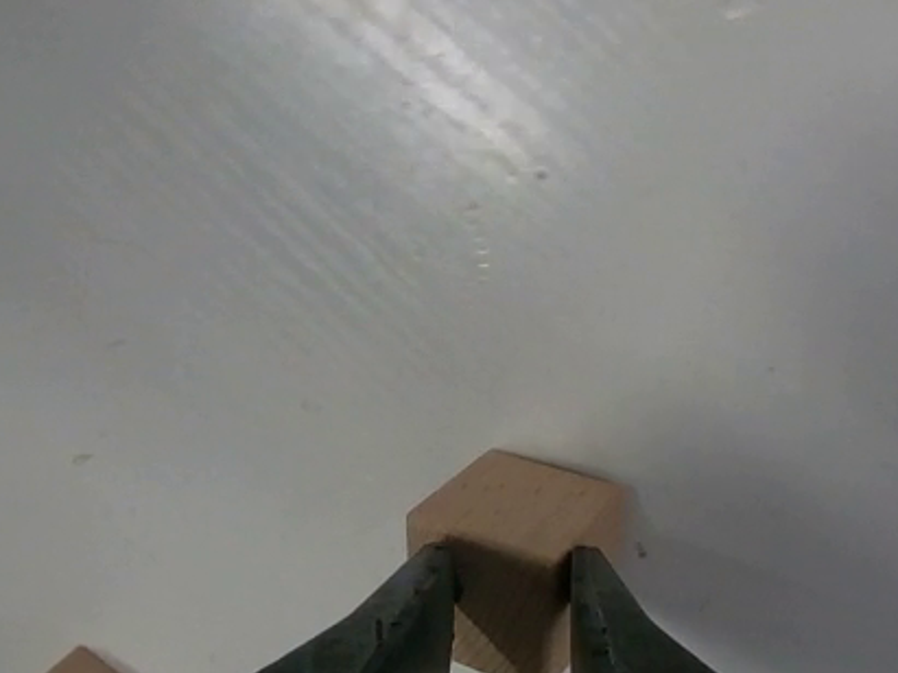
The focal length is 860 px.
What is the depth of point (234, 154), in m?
0.160
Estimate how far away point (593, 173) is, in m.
0.143
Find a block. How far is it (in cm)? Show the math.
Location: (512, 516)
Endpoints: (462, 660), (542, 464)
Span in the image = sqrt((542 - 462)^2 + (660 - 464)^2) = 212 px
True span: about 4.0 cm
Distance from the camera = focal length * true span / span in the image = 860 * 4.0 / 212 = 16.2 cm
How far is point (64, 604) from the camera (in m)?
0.234
